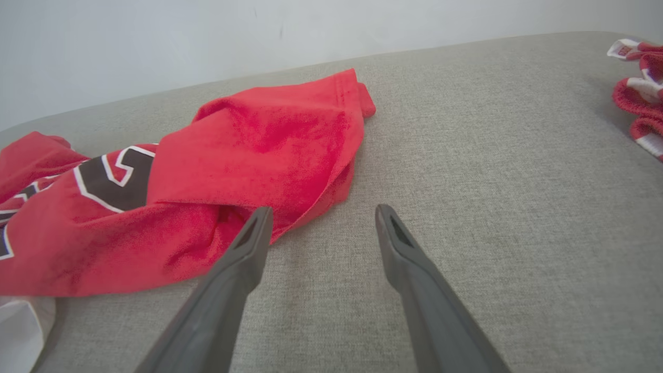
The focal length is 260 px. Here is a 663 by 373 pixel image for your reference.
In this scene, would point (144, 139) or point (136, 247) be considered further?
point (144, 139)

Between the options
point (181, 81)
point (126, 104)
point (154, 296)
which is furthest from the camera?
point (181, 81)

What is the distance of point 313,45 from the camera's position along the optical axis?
475 millimetres

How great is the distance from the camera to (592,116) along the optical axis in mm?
187

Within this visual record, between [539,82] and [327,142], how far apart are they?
20.8 cm

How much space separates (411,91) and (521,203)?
5.58 inches

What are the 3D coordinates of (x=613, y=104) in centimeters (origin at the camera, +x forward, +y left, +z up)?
(19.3, -22.2, 6.5)

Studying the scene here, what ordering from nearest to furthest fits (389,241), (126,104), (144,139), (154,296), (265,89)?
(389,241) < (154,296) < (265,89) < (144,139) < (126,104)

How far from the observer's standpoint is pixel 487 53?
0.282 m

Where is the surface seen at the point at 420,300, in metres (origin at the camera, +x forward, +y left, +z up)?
(0.066, -0.024, -0.031)

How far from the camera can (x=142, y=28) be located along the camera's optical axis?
1.502 feet

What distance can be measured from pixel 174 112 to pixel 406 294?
320 mm

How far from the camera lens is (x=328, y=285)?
0.133m

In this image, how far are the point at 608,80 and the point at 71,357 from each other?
0.443 metres

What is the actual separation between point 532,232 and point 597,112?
0.443 feet

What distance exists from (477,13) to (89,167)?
1.792ft

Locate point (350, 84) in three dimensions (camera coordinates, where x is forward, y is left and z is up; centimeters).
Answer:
(21.6, -1.6, 8.4)

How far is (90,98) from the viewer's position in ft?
1.803

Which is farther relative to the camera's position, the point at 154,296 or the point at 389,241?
the point at 154,296

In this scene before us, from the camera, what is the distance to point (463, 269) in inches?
5.05

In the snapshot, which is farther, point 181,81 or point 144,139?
point 181,81

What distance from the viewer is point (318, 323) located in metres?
0.123

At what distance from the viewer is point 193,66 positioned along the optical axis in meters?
0.504
